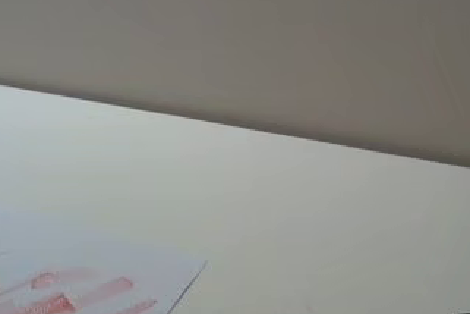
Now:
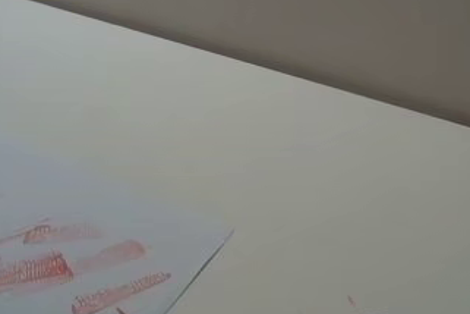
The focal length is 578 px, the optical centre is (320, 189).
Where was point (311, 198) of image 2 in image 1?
[271, 229]
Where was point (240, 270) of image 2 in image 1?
[215, 292]
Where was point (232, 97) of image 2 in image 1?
[199, 152]
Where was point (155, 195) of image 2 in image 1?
[139, 240]
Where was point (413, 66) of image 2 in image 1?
[353, 110]
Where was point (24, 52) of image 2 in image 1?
[15, 132]
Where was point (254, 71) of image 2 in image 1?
[216, 128]
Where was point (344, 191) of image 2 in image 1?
[299, 220]
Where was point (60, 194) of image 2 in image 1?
[58, 247]
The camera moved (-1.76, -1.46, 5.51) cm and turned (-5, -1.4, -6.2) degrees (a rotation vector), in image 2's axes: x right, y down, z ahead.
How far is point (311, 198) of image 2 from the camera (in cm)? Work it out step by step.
Match in image 1: (271, 229)
Lens distortion: small
Without the rotation = (271, 229) rotated by (5, 1.4, 6.2) degrees = (284, 174)
Disparity in x = 284 - 311 = -27 px
Pixels from centre = 284 - 320 = -36 px
Depth = (focal length * move right - pixels from centre * move ahead) / disparity = (578 * (-1.76) - (-36) * 5.51) / (-27) = (-1017.28 - (-198.36)) / (-27) = -818.92 / (-27) = 30.3 cm
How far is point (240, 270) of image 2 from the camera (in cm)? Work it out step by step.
Match in image 1: (215, 292)
Lens distortion: small
Without the rotation = (215, 292) rotated by (5, 1.4, 6.2) degrees = (223, 229)
Disparity in y = 229 - 270 = -41 px
Pixels from centre = 229 - 189 = 40 px
Depth = (focal length * move down - pixels from centre * move ahead) / disparity = (578 * (-1.46) - 40 * 5.51) / (-41) = (-843.88 - 220.4) / (-41) = -1064.28 / (-41) = 26.0 cm
